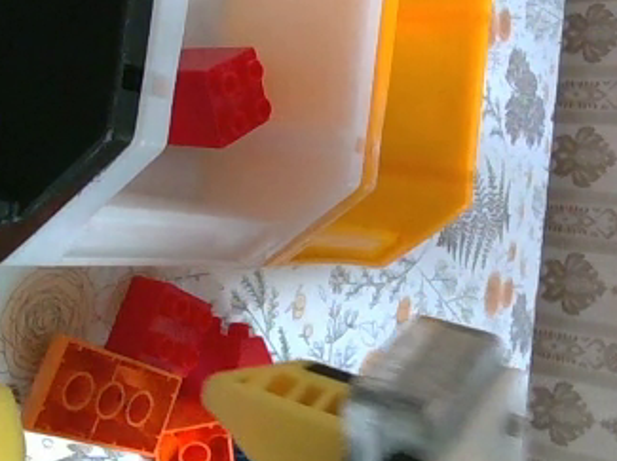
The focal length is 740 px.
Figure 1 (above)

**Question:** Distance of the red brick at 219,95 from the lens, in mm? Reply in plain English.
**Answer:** I'd estimate 280 millimeters.

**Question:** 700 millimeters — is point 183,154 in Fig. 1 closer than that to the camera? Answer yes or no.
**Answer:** Yes.

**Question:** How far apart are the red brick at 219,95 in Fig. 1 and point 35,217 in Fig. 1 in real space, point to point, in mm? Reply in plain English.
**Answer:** My estimate is 94 millimeters.

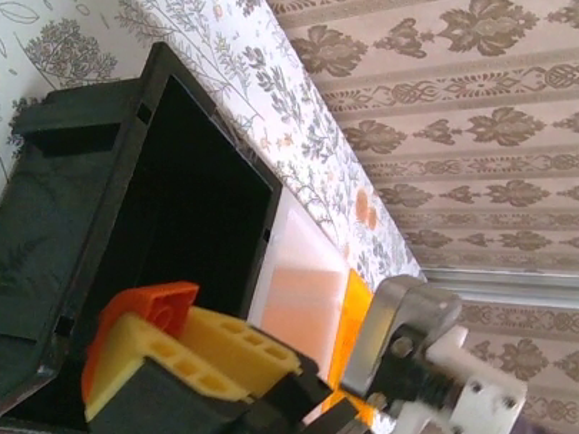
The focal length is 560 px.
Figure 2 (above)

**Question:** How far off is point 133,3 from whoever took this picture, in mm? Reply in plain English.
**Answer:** 330 millimeters from the camera.

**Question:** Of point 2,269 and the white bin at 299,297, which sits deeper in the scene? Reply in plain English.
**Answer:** The white bin at 299,297 is deeper.

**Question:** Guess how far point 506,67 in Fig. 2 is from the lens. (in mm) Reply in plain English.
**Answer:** About 495 millimeters from the camera.

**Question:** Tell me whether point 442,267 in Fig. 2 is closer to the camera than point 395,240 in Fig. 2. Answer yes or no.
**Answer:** No.

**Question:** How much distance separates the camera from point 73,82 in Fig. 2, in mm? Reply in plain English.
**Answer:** About 289 millimeters.

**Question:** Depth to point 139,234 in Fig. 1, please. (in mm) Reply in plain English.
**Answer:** Depth: 257 millimeters.

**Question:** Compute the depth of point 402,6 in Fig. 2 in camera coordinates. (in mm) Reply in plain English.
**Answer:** It's about 455 millimeters away.

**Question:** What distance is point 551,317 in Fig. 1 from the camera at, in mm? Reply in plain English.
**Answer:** Roughly 825 millimeters.

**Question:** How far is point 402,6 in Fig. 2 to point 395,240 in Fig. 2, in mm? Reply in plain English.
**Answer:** The distance is about 389 millimeters.

